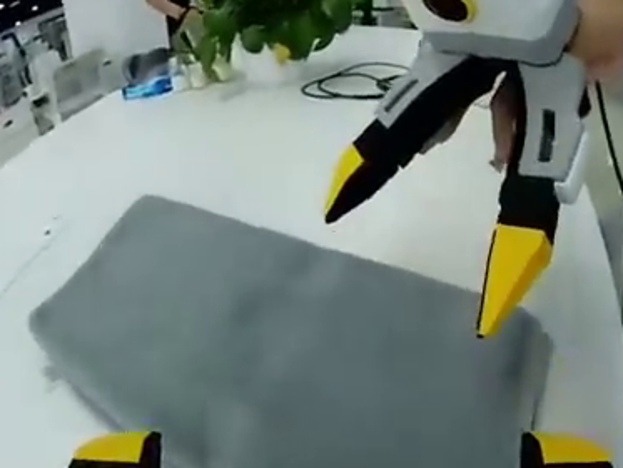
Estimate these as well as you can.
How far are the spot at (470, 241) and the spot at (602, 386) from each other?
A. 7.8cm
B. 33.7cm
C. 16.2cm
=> C.
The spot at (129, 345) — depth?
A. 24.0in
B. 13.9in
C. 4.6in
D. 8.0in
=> D.
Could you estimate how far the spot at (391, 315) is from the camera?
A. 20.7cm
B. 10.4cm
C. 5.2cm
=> A.
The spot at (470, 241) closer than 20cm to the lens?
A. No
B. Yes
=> A.
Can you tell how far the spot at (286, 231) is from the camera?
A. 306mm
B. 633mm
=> A.
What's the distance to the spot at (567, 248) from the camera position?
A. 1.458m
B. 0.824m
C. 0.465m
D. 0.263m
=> D.
